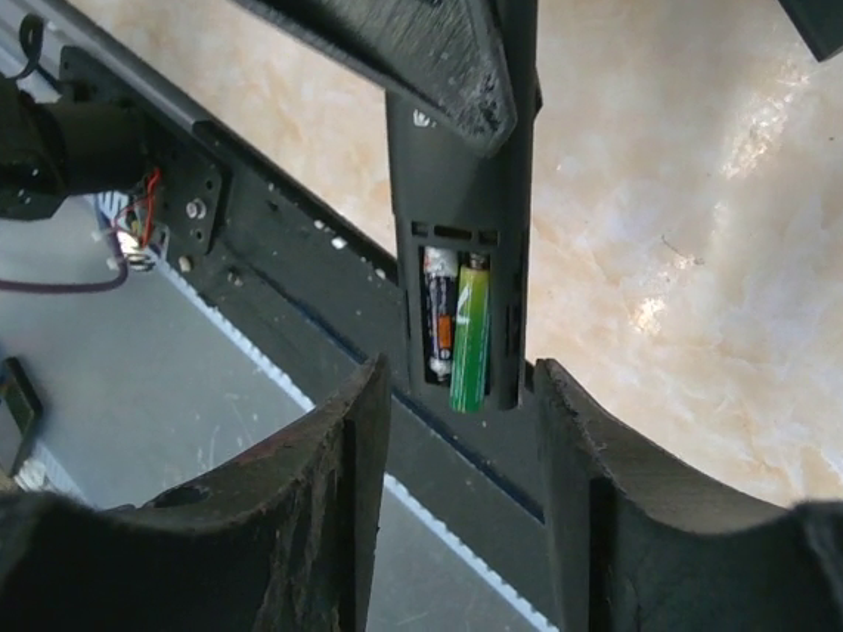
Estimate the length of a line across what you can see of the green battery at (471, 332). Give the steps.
Physical size ~ 4.7 cm
Edge pixels: (466, 412), (477, 255)
Size in pixels = sqrt((477 - 466)**2 + (412 - 255)**2) = 157 px
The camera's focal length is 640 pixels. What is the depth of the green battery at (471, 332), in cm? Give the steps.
Distance = focal length * physical size / size in pixels = 640 * 4.7 / 157 = 19.2 cm
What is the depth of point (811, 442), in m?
0.261
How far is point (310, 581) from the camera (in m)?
0.073
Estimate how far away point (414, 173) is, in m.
0.168
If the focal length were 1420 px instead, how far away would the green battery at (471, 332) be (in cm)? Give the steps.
Distance = focal length * physical size / size in pixels = 1420 * 4.7 / 157 = 42.5 cm
